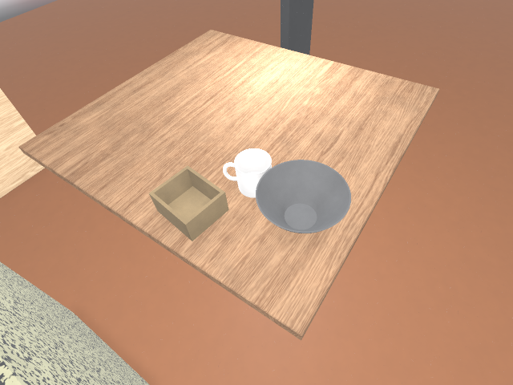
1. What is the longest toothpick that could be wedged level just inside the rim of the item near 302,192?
0.19 m.
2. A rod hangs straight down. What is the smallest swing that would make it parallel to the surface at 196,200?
90°.
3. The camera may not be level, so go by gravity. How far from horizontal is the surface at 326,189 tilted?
55°.
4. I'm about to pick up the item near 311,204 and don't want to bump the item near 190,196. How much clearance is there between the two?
0.07 m.
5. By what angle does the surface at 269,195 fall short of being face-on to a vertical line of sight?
55°.
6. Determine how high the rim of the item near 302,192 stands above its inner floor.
0.08 m.
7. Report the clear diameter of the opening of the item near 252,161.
0.08 m.
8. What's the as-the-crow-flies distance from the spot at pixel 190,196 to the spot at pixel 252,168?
0.17 m.
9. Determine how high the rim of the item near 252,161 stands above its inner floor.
0.08 m.
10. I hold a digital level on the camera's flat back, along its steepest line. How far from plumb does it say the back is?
50°.
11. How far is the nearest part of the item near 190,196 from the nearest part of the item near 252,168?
0.05 m.
